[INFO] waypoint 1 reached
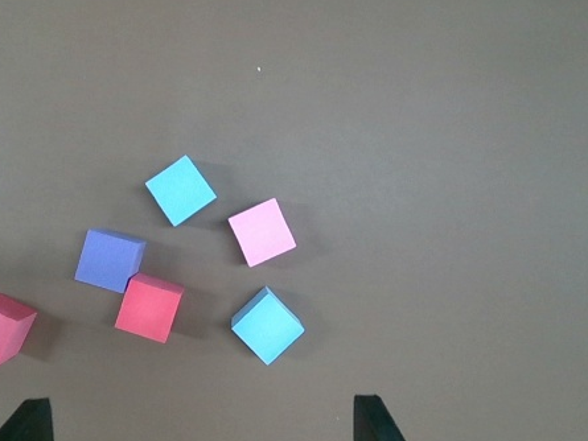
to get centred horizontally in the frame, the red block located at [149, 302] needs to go right.
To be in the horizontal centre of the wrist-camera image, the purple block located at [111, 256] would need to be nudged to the right.
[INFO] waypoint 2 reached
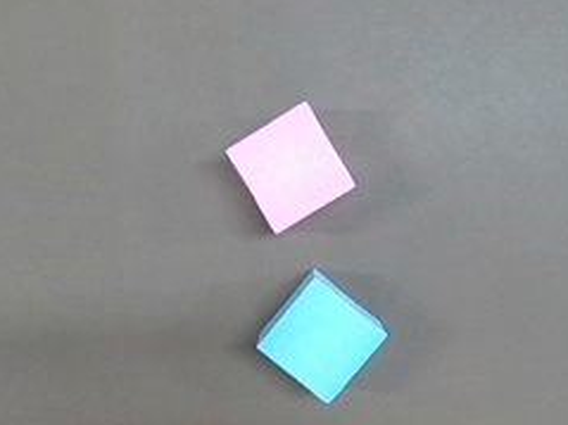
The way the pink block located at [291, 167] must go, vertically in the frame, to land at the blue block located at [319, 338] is down.
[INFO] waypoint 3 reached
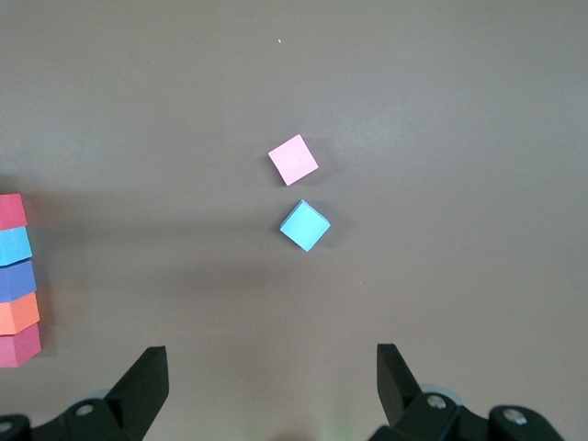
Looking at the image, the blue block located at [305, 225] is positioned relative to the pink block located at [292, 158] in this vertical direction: down.
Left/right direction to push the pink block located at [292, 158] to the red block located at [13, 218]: left.
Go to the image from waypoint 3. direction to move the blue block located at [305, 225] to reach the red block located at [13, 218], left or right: left
